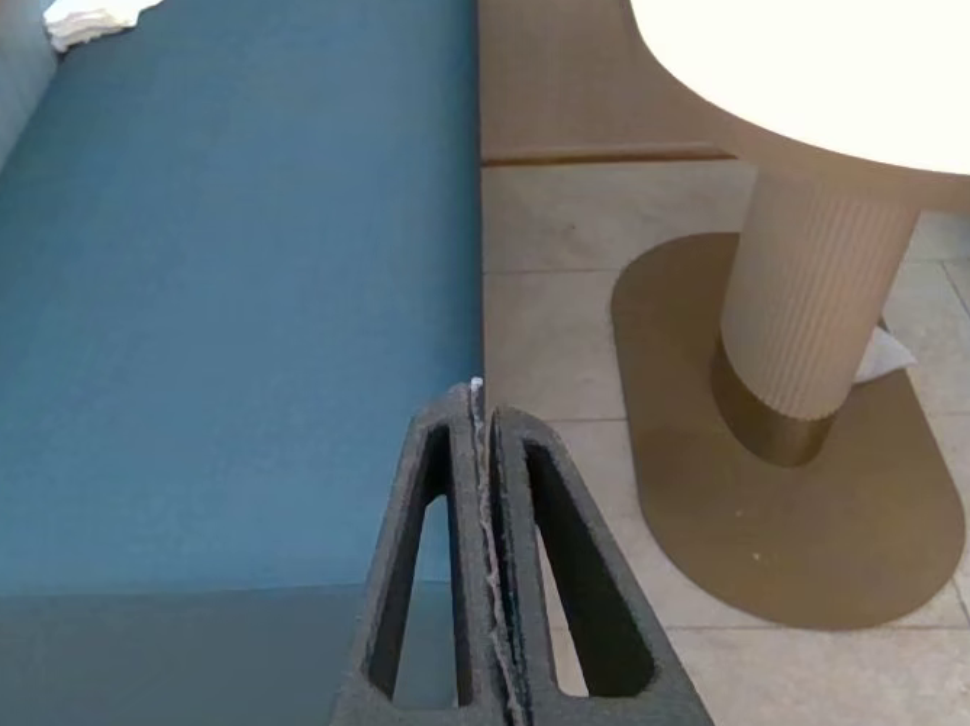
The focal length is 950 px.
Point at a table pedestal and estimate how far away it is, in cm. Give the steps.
Position in the image: (796, 487)
Edge pixels: (753, 199), (821, 627)
Size in pixels = √((821 − 753)² + (627 − 199)²) = 433 px
True size ≈ 47.6 cm
Distance from the camera = focal length × true size / size in pixels = 950 × 47.6 / 433 = 104.4 cm
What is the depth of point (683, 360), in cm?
129.0
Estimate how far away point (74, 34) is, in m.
1.142
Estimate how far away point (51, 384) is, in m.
0.746
